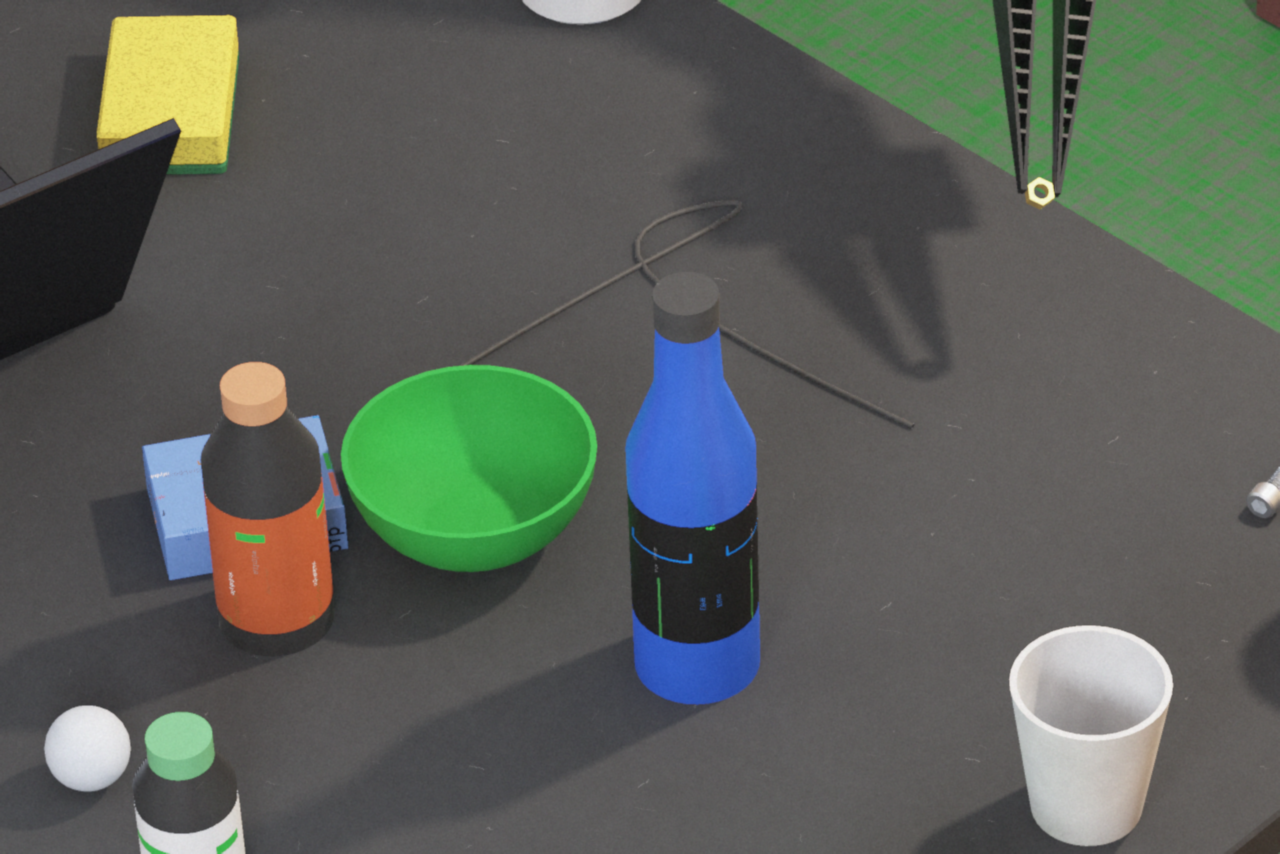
The estimated depth of the point at column 924, row 197 from the camera is 2.85 m.
Seen from the camera, the bowl at column 469, row 465 lies at a depth of 2.69 m.
The camera sees the bottle at column 692, row 510 at a depth of 2.49 m.
The estimated distance from the bowl at column 469, row 465 to the point at column 1170, row 682 is 0.41 m.
In this image, the depth of the ball at column 87, row 748 is roughly 2.52 m.
The camera's distance to the point at column 426, row 542 comes out to 2.60 m.
The estimated depth of the point at column 283, row 492 from the camera is 2.54 m.
Judging by eye, the point at column 742, row 776 is 2.54 m from the camera.
